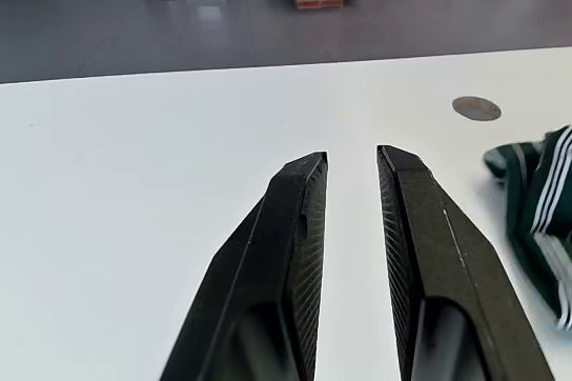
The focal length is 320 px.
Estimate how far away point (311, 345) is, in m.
0.064
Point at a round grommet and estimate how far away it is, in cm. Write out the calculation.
Location: (477, 108)
Opposite edges: (452, 103), (500, 113)
Apparent span = √((500 - 452)² + (113 - 103)²) = 49 px
Physical span ≈ 5.3 cm
Depth = focal length × physical span / apparent span = 320 × 5.3 / 49 = 34.6 cm
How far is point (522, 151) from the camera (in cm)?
25.2
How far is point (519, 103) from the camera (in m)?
0.378
